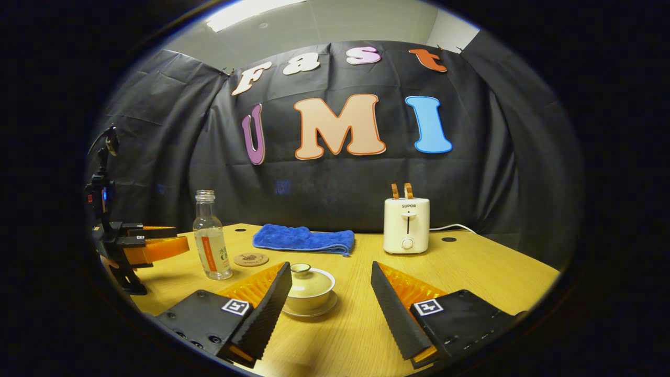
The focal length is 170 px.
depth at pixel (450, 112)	542 millimetres
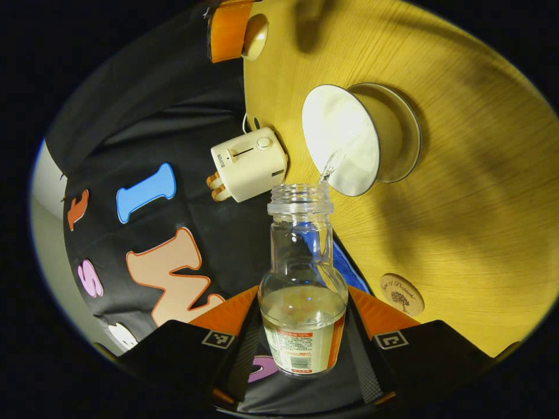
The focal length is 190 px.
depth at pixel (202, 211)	493 millimetres
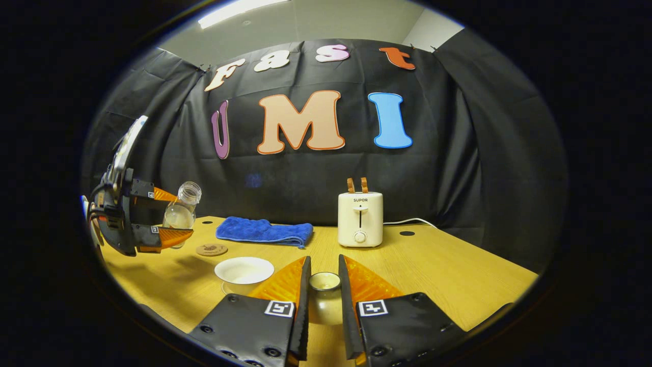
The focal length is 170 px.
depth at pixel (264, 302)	62 millimetres
